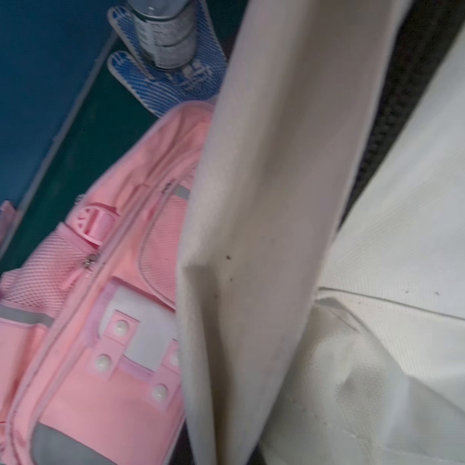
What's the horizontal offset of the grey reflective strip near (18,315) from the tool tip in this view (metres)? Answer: Should be 0.177 metres left.
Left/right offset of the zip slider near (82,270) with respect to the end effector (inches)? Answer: From here, 5.0 inches left.
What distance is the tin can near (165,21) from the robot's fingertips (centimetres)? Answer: 31.3 centimetres from the fingertips.
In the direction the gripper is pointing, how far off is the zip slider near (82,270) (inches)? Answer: 5.7 inches.
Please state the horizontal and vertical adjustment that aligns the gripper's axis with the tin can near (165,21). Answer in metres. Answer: It's 0.053 metres left and 0.155 metres up in the gripper's frame.
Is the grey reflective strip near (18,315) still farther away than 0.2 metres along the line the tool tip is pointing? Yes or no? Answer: no
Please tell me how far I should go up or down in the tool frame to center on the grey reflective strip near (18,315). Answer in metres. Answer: Shift 0.070 metres down.
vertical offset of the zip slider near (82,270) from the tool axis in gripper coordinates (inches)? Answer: Go 1.7 inches down.
